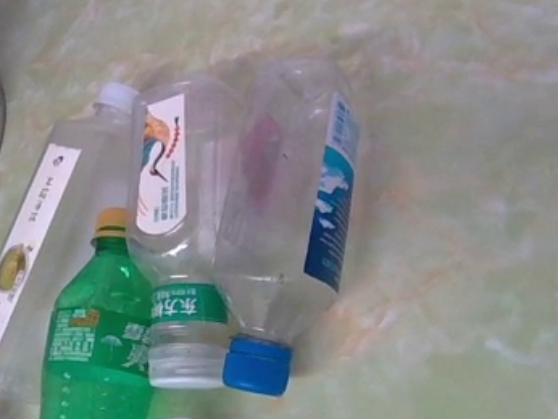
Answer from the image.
Seen from the camera, which is farther off, the point at (x=91, y=199) or the green bottle at (x=87, y=382)?
point at (x=91, y=199)
camera to the point at (x=376, y=200) distance pls
(Unit: centimetres) Just the number.
32.8
How far is the point at (x=478, y=158) from where the picture was taken in centimetres? Just the number.
30.9
Need to know how much deeper the point at (x=126, y=250) is than the point at (x=320, y=311). (Unit: centimetres) Just the number.
4.6
Between the point at (x=234, y=37) and the point at (x=292, y=100), which is further from where the shot was taken?
point at (x=234, y=37)
